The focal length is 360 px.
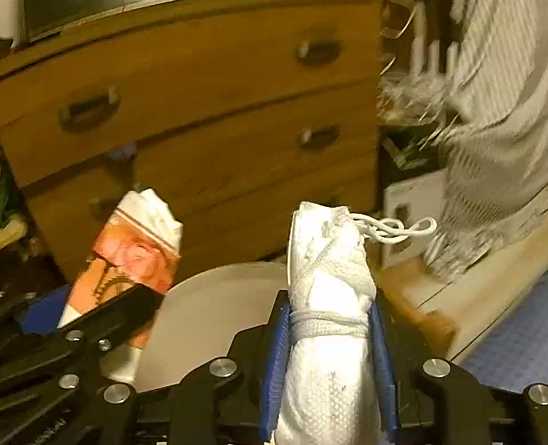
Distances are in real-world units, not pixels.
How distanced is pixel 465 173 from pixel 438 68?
0.430 meters

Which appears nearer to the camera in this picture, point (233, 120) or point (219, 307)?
point (219, 307)

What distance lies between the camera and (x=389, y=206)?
1.000 metres

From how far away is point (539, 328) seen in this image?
326mm

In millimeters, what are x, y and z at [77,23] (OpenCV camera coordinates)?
(-450, -420, 600)

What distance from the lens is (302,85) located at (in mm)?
701

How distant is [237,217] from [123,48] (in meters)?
0.427

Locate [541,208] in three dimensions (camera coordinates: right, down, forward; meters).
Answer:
(1.129, -0.052, 1.201)

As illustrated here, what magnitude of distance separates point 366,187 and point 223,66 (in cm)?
51.7

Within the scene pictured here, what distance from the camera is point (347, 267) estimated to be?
0.361 feet

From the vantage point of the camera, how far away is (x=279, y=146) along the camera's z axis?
757 millimetres

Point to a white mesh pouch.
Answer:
(327, 336)

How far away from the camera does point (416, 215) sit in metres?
1.054

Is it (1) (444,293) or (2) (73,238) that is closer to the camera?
(2) (73,238)

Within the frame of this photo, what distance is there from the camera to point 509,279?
1.051 meters

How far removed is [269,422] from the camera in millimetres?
68

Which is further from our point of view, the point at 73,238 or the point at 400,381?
the point at 73,238

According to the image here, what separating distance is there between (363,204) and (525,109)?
0.693 meters
